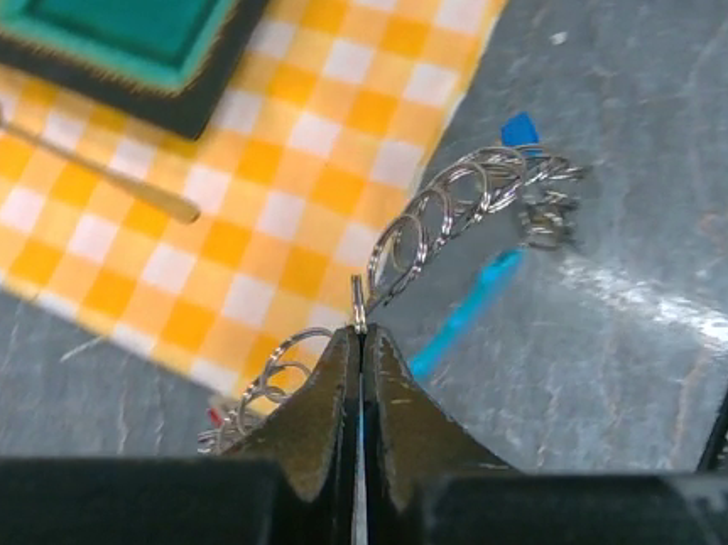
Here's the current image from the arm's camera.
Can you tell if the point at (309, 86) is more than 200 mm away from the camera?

yes

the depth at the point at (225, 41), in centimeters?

38.3 cm

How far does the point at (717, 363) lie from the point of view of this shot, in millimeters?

331 mm

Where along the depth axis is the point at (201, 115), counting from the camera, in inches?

14.5 in

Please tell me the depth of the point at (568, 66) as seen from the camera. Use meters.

0.372 m

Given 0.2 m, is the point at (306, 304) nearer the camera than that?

no

